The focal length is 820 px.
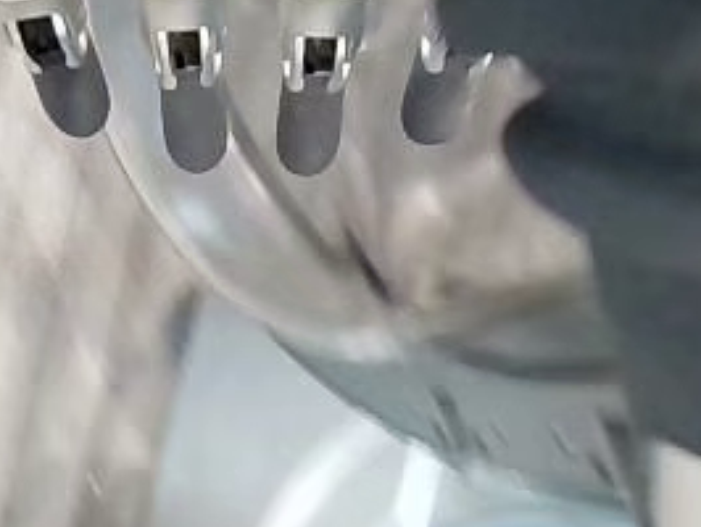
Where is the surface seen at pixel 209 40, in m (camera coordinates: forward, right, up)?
(0.157, -0.027, 0.042)

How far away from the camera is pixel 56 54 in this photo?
139 mm

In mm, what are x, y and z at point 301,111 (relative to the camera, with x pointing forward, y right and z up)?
(168, -10, 30)

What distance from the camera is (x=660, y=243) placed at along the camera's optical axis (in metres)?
0.066

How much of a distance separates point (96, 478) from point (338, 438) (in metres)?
0.244

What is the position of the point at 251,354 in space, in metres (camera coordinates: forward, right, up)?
(0.627, -0.076, -0.071)

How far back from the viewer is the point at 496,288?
30.9cm

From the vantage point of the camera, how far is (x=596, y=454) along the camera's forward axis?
355mm

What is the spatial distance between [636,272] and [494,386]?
28.8cm

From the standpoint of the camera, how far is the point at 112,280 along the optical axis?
64.6 centimetres

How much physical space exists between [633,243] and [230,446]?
578 mm

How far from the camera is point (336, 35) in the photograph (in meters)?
0.153

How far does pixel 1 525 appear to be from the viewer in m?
0.611

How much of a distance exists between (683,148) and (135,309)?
0.631 metres

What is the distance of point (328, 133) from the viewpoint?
0.175 m

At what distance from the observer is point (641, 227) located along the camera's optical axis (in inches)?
2.62
